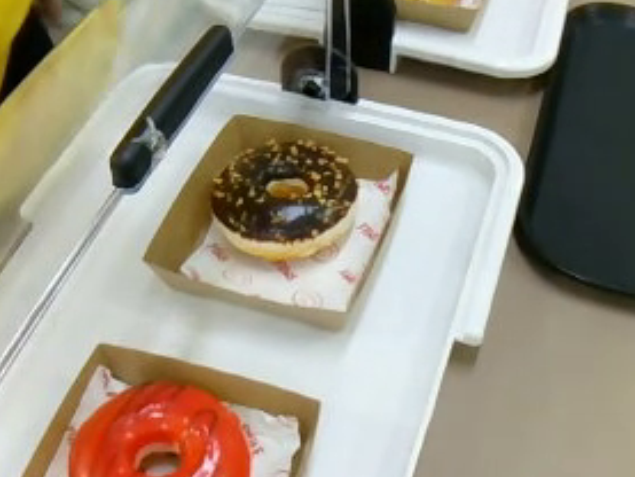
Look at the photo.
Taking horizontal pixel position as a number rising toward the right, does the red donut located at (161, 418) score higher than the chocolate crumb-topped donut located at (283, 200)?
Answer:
no
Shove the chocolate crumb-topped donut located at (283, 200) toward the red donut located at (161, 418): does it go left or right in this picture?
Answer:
left
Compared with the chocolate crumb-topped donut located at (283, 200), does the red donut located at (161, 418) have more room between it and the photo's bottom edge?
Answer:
no
